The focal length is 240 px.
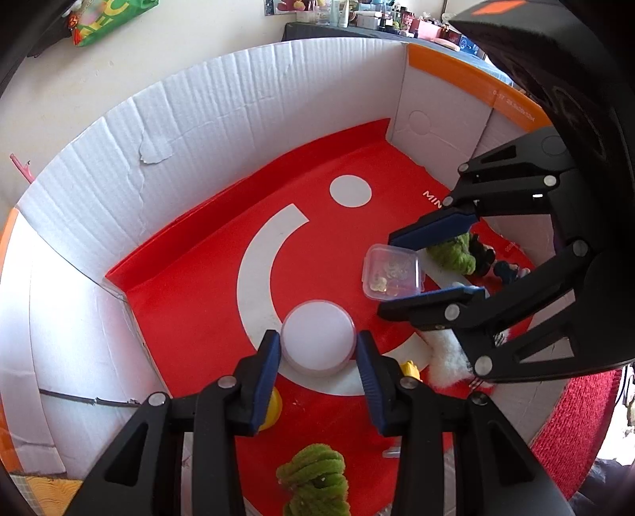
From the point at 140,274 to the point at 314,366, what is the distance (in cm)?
12.5

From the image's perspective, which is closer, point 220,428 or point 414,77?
point 220,428

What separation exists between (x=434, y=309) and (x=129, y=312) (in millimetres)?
181

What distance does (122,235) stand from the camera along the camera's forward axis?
106 millimetres

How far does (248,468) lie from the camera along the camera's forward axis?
0.309 ft

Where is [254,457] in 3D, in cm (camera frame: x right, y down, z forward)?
(-3.3, 9.4, 9.8)

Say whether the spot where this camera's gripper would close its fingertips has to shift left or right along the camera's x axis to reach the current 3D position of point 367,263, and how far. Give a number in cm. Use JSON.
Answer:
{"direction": "right", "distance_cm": 2.9}

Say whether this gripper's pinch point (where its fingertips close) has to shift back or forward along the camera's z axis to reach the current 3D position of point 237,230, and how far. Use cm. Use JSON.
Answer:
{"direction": "forward", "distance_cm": 2.6}

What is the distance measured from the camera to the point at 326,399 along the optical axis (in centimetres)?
11.4

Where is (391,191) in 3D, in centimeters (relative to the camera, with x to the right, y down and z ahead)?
(5.8, -6.6, 17.7)

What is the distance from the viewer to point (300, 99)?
0.410 ft

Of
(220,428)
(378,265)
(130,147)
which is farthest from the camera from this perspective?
(378,265)

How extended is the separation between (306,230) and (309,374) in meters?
0.09

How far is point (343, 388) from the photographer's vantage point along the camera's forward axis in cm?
11.7

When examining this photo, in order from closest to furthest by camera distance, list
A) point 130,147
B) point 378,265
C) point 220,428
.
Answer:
point 220,428, point 130,147, point 378,265

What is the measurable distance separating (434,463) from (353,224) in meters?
0.15

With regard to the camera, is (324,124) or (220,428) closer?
(220,428)

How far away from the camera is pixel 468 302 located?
89mm

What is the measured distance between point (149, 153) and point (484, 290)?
0.17 metres

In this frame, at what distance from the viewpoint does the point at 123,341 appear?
0.339 ft

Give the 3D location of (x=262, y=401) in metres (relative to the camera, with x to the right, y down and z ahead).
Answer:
(-0.020, 0.046, 0.078)

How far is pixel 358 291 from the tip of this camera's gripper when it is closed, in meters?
0.04

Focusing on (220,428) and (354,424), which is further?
(354,424)

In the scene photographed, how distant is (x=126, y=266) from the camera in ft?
0.38

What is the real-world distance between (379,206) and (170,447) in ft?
0.60

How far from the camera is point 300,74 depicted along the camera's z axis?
0.361 feet

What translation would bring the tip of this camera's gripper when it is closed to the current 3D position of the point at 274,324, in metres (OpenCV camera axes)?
(-0.024, -0.008, 0.002)
